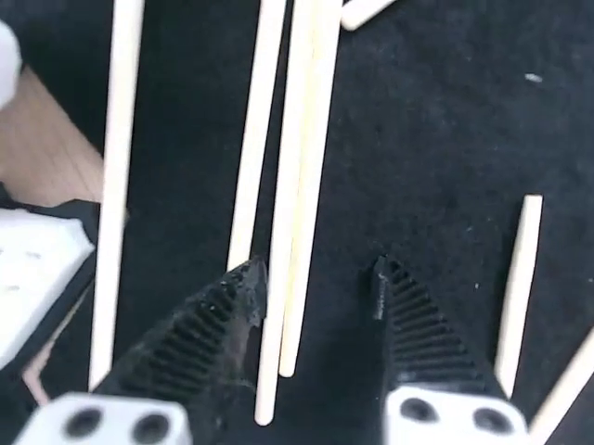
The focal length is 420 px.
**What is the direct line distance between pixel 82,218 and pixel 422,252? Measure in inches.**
3.6 inches.

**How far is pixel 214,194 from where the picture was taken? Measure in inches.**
4.5 inches.

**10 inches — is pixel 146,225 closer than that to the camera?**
Yes.

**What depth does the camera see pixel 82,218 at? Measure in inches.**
4.4 inches.

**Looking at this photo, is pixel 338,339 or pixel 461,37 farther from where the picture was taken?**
Pixel 338,339.

